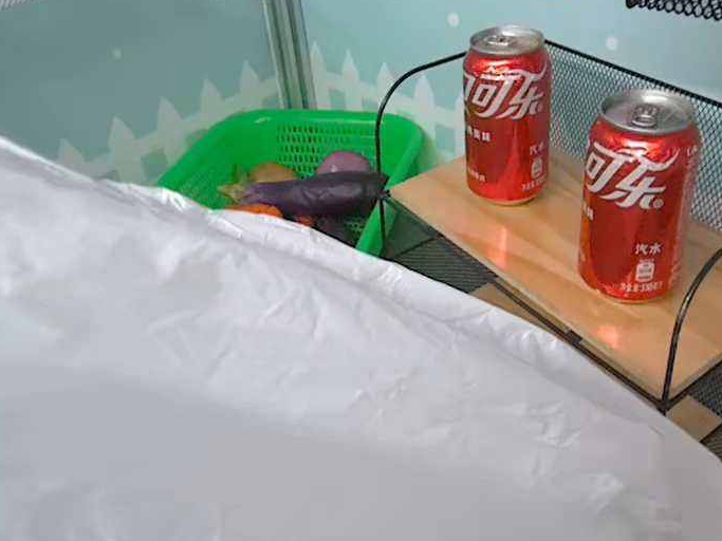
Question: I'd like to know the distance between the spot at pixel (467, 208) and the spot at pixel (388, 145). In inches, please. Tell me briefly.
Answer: Roughly 12.3 inches in a straight line.

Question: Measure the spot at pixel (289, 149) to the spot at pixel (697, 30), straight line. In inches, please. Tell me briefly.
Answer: About 20.0 inches apart.

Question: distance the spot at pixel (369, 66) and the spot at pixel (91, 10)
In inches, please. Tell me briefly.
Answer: Just about 12.0 inches.

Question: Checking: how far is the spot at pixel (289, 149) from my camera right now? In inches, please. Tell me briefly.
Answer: Depth: 35.8 inches.

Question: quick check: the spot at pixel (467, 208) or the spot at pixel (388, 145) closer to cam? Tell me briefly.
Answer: The spot at pixel (467, 208) is nearer.

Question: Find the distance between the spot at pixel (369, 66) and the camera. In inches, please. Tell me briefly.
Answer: About 33.8 inches from the camera.

